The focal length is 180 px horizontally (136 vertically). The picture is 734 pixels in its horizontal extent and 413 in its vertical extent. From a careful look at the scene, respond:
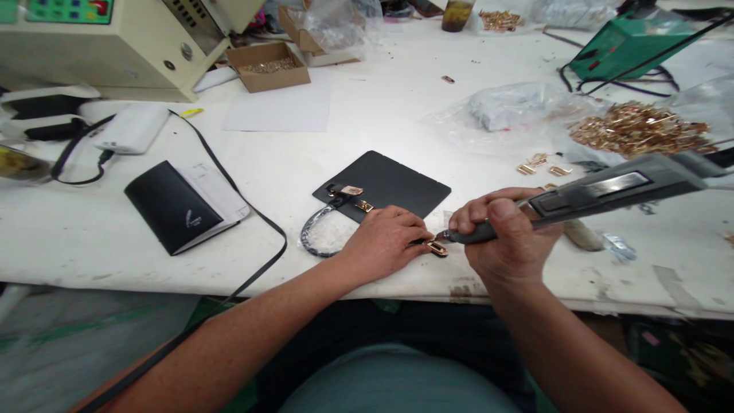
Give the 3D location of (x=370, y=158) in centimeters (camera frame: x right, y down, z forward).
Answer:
(-0.8, -12.6, 35.1)

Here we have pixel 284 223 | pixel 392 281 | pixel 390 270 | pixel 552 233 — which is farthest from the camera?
pixel 284 223

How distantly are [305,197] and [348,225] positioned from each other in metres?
0.102

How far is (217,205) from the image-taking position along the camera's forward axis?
0.976 ft

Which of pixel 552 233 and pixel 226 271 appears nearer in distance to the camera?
pixel 552 233

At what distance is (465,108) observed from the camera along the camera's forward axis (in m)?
0.396

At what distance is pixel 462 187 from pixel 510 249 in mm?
207

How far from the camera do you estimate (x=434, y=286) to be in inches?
9.95

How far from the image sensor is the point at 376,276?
201 millimetres

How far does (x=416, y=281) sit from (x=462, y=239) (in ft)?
0.376

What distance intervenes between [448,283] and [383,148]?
329 mm

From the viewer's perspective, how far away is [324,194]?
31.3 centimetres

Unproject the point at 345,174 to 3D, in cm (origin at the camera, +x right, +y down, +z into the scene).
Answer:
(-5.4, -8.3, 33.8)

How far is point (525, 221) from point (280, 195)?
0.336 meters

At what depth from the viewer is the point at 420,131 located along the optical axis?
0.377 m

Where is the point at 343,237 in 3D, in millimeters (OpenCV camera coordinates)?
(-49, 64, 285)

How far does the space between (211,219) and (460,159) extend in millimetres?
442

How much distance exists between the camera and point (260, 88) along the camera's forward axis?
16.76 inches

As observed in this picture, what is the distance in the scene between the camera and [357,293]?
0.244m

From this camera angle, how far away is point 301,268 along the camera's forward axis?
0.876ft

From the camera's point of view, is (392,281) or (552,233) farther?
(392,281)

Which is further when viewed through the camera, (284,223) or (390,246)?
(284,223)

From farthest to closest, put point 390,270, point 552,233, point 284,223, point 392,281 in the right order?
point 284,223
point 392,281
point 390,270
point 552,233
